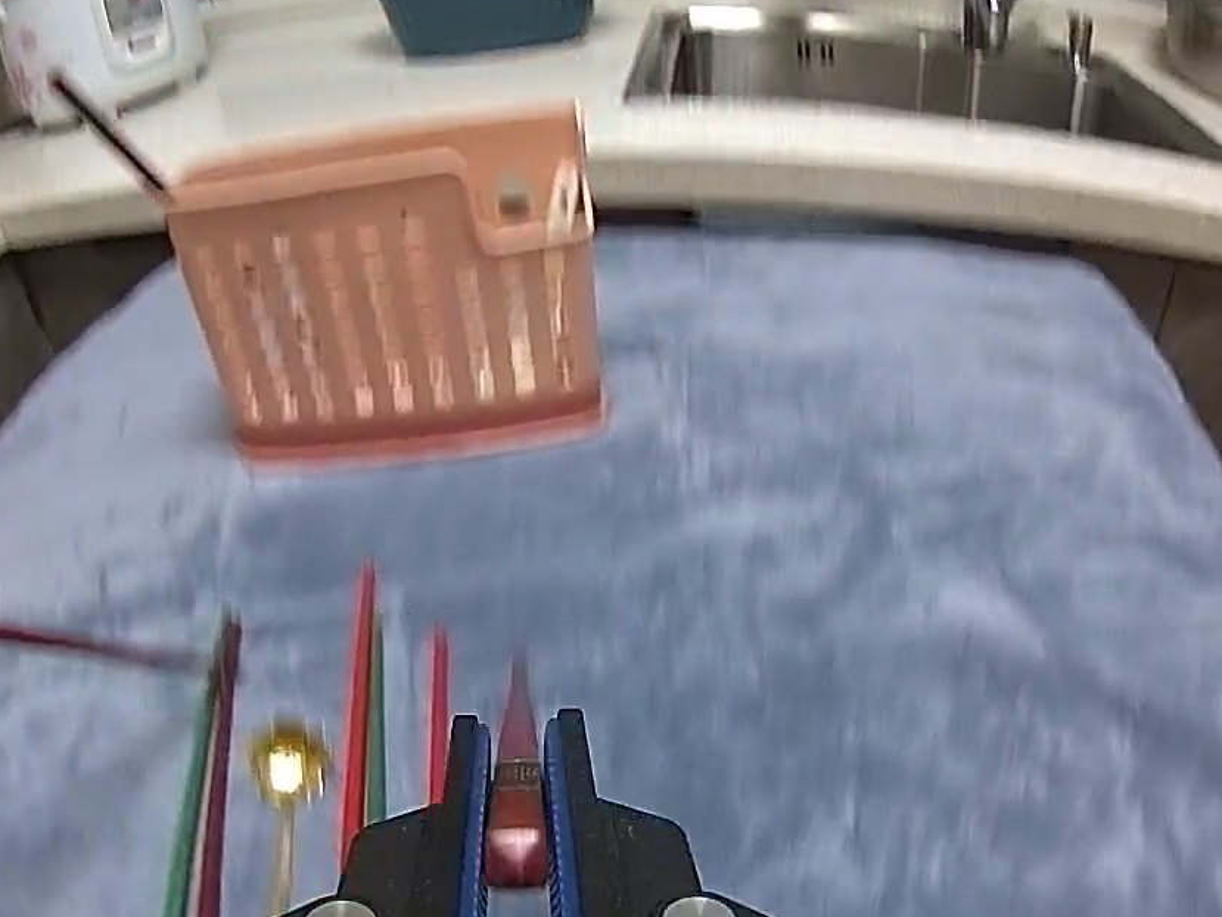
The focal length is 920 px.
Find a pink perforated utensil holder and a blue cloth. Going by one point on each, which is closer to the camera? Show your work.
Pink perforated utensil holder: at (395, 291), depth ≈ 38.4 cm
Blue cloth: at (902, 584), depth ≈ 32.8 cm
Comparison: 32.8 < 38.4
Answer: blue cloth
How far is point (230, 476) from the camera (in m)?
0.441
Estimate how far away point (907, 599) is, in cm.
32.3
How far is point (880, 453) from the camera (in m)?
0.391
